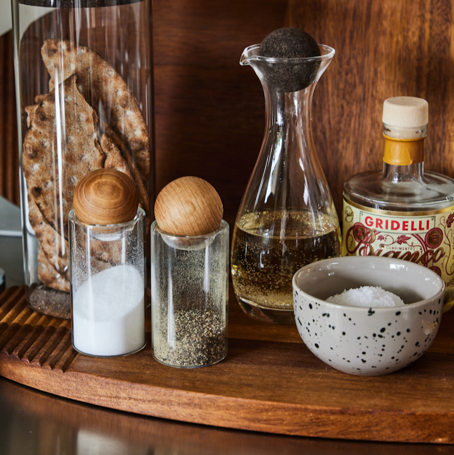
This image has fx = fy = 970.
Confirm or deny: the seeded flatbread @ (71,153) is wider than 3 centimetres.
yes
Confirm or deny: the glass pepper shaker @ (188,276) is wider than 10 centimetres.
no
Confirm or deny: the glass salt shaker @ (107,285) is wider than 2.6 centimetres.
yes
